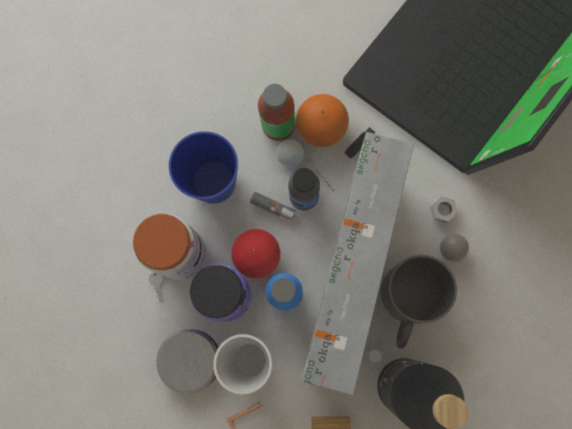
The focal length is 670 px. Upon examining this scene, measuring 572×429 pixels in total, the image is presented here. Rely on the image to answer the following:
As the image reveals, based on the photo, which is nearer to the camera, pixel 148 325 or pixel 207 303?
pixel 207 303

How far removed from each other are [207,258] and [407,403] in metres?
0.369

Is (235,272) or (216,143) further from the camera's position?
(216,143)

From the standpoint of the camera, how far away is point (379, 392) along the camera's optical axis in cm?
88.8

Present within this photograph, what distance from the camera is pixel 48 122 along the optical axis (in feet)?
3.276

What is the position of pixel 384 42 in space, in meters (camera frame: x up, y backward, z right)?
(0.254, -0.993, 0.146)

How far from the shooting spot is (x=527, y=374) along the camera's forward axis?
918 mm

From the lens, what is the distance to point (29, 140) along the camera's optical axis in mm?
995

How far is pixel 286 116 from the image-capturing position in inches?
35.23

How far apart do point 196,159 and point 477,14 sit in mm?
468

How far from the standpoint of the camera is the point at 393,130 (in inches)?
38.65

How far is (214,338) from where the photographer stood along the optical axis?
0.938 meters

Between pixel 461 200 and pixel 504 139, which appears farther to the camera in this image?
pixel 461 200

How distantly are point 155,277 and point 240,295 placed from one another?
177 millimetres

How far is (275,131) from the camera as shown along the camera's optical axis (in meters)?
0.937

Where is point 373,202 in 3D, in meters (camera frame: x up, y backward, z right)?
(0.014, -0.779, 0.102)

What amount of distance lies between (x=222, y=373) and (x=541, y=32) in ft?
2.198

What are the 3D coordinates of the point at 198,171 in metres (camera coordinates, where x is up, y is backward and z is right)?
(0.063, -0.975, -0.127)

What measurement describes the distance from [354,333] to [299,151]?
299 mm

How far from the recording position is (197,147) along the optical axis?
36.19 inches

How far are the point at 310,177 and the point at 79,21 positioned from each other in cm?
45.6
